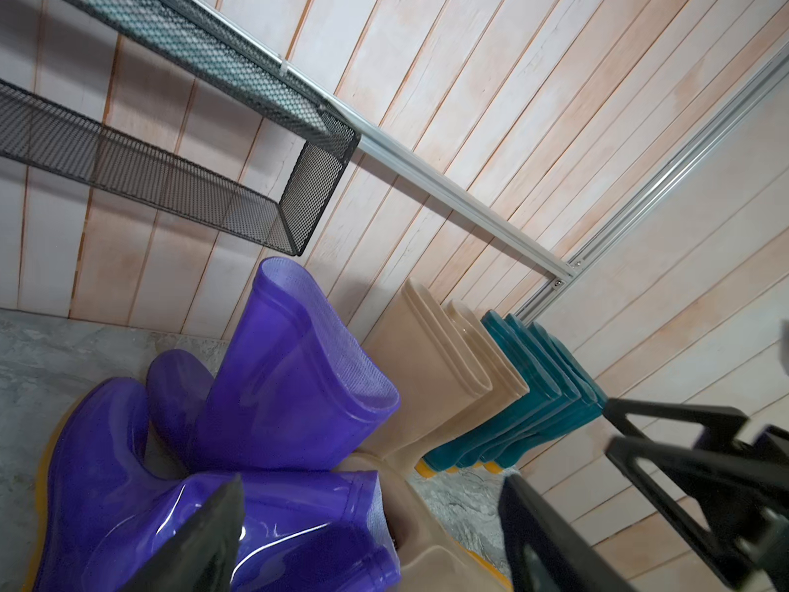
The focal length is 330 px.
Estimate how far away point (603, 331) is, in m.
0.758
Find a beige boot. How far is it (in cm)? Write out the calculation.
Position in the image: (414, 344)
Edge pixels: (369, 334), (435, 428)
Span in the image = √((435 - 369)² + (428 - 334)²) = 115 px
Actual span ≈ 13.9 cm
Distance from the camera = focal length · actual span / span in the image = 330 · 13.9 / 115 = 39.9 cm
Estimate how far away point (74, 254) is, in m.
0.394
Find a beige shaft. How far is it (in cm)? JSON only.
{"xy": [437, 566], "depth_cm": 28.0}
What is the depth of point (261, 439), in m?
0.267
